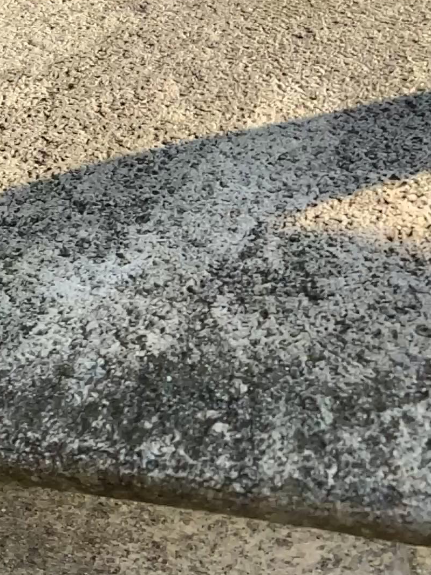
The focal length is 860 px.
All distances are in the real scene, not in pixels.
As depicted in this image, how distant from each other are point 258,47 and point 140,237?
0.35 meters

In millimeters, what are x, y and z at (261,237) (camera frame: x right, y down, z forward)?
(32, -34, 591)

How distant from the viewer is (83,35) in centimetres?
95

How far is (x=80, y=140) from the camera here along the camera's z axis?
74 cm

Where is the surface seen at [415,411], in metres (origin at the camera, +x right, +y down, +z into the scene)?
(0.10, 0.06, 0.44)

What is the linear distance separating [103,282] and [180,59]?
0.37m

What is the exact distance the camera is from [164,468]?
1.45 ft

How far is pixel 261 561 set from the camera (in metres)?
0.64

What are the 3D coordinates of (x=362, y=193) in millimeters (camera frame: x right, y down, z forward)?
(108, -69, 620)

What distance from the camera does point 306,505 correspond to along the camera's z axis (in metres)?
0.42

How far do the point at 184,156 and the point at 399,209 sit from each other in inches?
7.3

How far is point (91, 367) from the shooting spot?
1.65 ft

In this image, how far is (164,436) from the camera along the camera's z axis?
1.50ft

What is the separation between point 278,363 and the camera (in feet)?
1.60

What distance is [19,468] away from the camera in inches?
18.3
